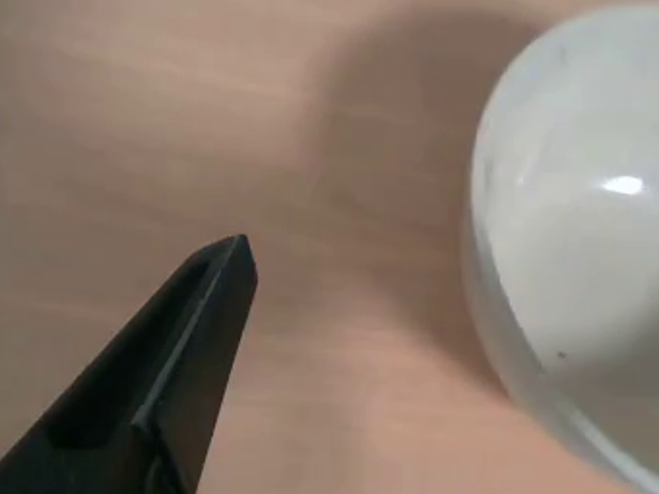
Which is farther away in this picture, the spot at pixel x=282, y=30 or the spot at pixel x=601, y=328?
spot at pixel x=282, y=30
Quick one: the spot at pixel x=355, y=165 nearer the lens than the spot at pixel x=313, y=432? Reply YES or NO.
NO
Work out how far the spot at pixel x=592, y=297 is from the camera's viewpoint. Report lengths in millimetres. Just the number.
192
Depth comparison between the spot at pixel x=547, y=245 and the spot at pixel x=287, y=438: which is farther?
spot at pixel x=547, y=245
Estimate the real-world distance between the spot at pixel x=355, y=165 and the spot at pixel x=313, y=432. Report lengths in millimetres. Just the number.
83
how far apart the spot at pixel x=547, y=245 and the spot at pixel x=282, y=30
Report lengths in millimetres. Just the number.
113
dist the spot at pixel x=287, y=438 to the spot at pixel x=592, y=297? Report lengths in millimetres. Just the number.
104
